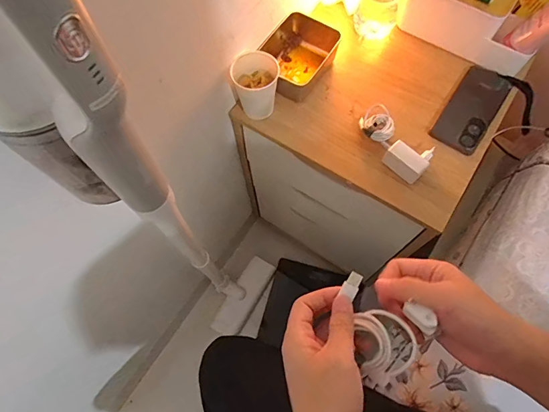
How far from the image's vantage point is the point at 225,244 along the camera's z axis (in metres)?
0.99

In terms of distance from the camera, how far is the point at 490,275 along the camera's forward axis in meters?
0.60

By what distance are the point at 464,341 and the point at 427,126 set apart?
39.7cm

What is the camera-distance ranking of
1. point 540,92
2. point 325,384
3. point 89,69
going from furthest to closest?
point 540,92, point 325,384, point 89,69

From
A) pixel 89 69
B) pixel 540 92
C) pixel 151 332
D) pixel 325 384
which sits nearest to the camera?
pixel 89 69

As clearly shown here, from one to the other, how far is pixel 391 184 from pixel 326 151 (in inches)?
4.62

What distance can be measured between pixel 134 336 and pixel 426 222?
81.4 centimetres

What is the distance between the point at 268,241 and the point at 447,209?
2.057ft

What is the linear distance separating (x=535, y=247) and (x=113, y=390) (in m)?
0.95

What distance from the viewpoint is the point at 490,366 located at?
0.34 meters

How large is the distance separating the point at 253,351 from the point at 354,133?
1.343ft

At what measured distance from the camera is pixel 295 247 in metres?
1.11

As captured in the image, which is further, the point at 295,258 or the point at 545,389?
the point at 295,258

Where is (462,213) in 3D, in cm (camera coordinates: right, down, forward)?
(43.2, 1.6, 87.0)

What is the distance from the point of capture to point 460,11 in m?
0.61

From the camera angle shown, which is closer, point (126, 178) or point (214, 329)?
point (126, 178)

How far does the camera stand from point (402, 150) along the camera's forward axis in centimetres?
57.5

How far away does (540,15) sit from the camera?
577mm

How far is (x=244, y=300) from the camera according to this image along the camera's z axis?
105.4 cm

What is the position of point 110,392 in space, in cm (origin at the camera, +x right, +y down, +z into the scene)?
(-40.1, 45.6, 92.4)

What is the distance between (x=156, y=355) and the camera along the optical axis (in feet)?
3.35

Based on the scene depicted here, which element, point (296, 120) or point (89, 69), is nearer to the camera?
point (89, 69)

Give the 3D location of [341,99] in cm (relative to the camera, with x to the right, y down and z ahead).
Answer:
(11.7, -18.5, 65.8)
